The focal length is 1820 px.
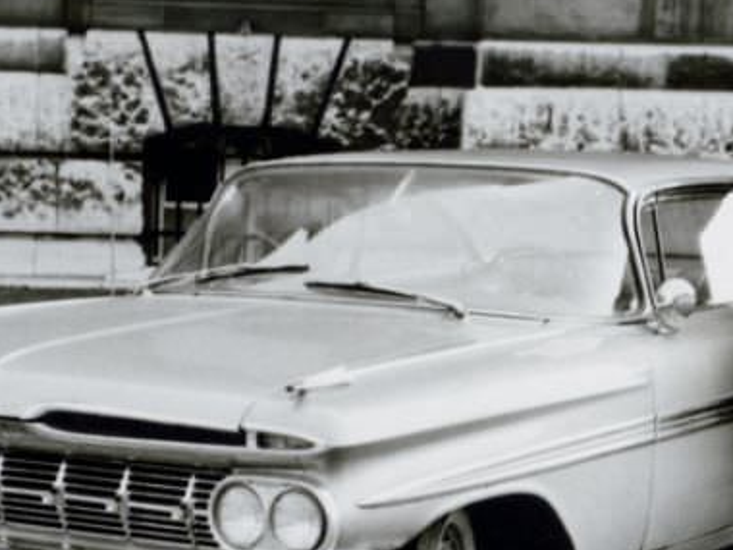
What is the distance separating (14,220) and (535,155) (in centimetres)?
776

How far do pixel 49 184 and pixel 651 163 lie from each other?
25.5 feet

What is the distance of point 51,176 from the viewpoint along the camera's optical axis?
511 inches

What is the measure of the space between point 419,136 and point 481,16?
964 mm

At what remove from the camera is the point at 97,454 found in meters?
4.22

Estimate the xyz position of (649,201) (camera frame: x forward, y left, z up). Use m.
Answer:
(5.52, -0.86, 0.22)

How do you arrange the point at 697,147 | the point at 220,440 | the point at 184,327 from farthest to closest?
the point at 697,147, the point at 184,327, the point at 220,440

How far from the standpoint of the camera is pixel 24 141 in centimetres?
1296

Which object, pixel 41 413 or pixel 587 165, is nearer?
pixel 41 413

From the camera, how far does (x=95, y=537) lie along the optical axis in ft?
14.0

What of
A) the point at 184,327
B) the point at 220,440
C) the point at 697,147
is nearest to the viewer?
the point at 220,440

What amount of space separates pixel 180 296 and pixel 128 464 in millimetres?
1343

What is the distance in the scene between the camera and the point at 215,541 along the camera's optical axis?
4.14 metres

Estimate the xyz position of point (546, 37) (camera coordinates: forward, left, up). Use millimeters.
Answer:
(12759, -1267, 1667)

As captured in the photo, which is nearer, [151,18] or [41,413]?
[41,413]

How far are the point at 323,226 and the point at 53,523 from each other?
155 centimetres

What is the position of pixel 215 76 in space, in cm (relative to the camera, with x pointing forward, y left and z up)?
(1312, 109, 143)

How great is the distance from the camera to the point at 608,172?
18.3 ft

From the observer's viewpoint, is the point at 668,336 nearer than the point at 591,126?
Yes

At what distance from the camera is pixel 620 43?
1276cm

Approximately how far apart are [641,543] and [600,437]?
41cm

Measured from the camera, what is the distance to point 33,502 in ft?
14.2

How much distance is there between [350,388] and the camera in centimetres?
422
